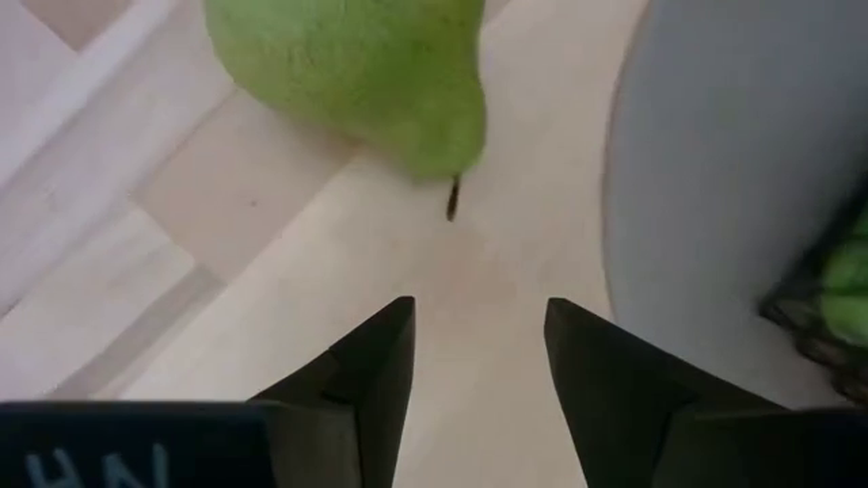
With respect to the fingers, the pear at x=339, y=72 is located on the left.
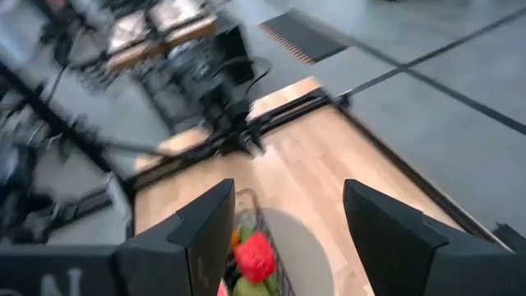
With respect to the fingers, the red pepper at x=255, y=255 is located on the left.
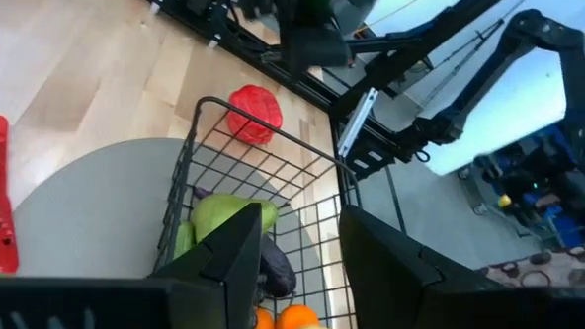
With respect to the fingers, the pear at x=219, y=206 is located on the left.
